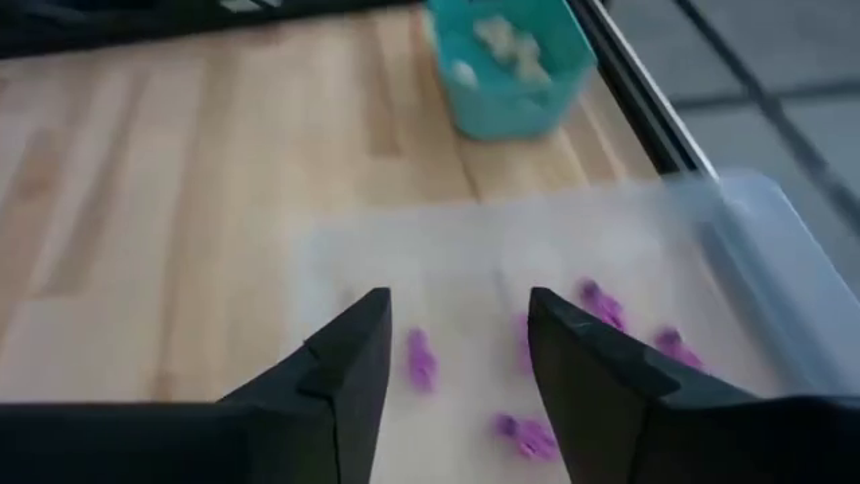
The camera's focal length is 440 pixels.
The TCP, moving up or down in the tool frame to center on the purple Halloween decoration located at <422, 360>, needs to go 3.7 inches down.
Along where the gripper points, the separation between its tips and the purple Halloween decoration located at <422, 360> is 4.4 inches.
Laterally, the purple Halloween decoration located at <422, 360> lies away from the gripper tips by 0.5 inches left.
